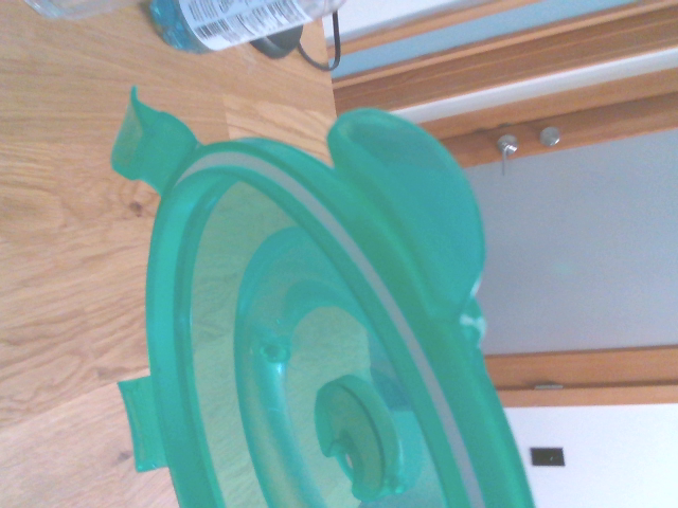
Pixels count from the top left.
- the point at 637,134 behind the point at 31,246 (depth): 1.46 meters
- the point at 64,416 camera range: 0.39 meters
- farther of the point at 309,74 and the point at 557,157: the point at 557,157
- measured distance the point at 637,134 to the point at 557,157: 0.22 meters
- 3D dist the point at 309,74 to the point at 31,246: 0.44 meters
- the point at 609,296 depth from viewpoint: 1.91 meters
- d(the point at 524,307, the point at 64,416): 1.80 meters
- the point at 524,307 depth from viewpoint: 2.03 meters
